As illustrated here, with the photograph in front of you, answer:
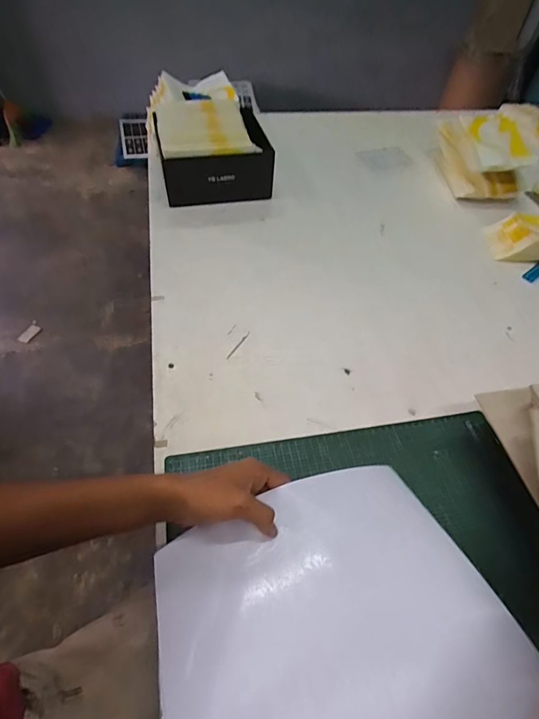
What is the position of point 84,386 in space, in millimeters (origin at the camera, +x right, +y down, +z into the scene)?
(-643, 92, 1378)

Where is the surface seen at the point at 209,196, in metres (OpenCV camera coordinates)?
(-0.126, -0.339, 0.828)

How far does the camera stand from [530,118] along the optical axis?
1.156 m

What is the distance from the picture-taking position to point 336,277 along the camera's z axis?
729mm

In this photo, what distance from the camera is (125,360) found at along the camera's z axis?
1.515m

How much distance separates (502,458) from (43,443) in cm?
138.6

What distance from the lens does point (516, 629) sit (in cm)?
36.3

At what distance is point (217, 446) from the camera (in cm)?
51.7

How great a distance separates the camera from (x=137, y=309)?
5.180ft

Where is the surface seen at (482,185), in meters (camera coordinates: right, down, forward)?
(0.460, -0.376, 0.859)

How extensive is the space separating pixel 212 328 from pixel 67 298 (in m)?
1.247

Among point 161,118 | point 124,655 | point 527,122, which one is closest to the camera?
point 124,655

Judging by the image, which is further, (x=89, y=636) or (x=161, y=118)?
(x=161, y=118)

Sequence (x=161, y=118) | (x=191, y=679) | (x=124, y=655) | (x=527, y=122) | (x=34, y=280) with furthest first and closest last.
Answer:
(x=34, y=280) > (x=527, y=122) > (x=161, y=118) > (x=124, y=655) > (x=191, y=679)

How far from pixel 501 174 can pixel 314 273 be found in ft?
1.641

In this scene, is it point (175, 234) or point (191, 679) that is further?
point (175, 234)

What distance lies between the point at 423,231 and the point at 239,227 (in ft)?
1.247

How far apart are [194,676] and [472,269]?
77.2 cm

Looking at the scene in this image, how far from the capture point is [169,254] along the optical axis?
0.752 m

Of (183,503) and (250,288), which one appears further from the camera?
(250,288)

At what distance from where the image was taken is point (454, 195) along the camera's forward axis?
2.954 feet

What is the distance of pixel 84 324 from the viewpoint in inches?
61.02

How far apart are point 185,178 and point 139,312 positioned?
89.5 centimetres
